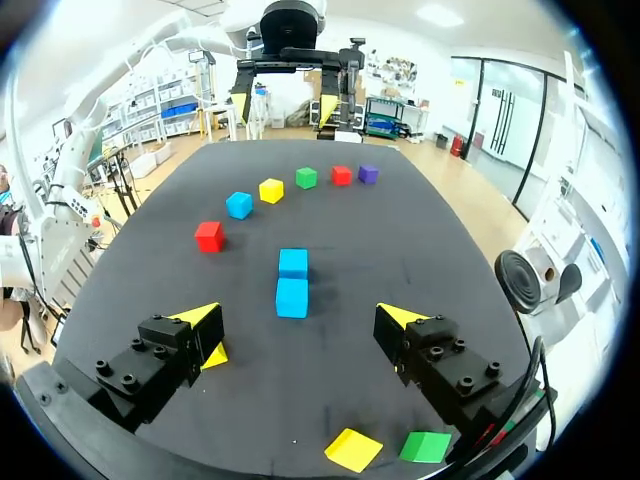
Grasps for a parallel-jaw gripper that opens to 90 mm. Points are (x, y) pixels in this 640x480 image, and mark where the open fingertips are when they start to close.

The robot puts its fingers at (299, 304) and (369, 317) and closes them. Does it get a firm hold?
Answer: No

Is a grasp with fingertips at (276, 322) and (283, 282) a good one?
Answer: Yes

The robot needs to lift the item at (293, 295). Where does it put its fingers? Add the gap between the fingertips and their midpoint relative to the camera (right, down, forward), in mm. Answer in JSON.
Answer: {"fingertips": [[268, 301], [317, 304]], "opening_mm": 52, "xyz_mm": [-13, 74, 212]}

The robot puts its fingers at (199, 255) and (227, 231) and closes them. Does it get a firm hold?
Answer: Yes

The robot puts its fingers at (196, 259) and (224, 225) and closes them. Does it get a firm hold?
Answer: Yes

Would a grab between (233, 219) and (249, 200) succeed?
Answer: Yes

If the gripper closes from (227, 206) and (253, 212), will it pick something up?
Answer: Yes

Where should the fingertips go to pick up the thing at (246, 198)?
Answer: [[216, 217], [265, 203]]

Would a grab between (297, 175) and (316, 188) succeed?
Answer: Yes

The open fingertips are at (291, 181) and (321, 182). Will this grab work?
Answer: Yes

